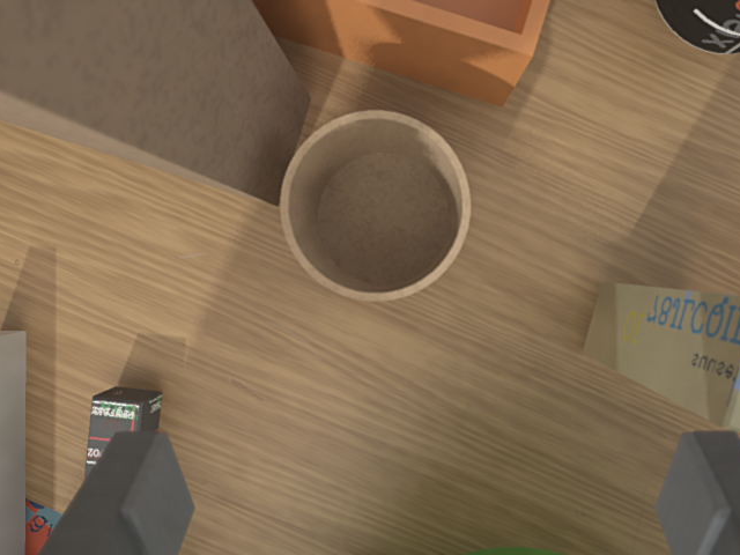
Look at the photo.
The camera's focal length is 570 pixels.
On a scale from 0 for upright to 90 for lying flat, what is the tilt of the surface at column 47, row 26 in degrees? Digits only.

0

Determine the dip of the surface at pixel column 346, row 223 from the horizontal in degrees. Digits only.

0

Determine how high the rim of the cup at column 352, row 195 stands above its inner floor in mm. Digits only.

46

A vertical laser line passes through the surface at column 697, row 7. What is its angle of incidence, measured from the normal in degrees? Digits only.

90

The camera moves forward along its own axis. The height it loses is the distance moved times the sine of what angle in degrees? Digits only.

86

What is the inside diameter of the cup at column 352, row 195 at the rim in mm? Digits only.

47

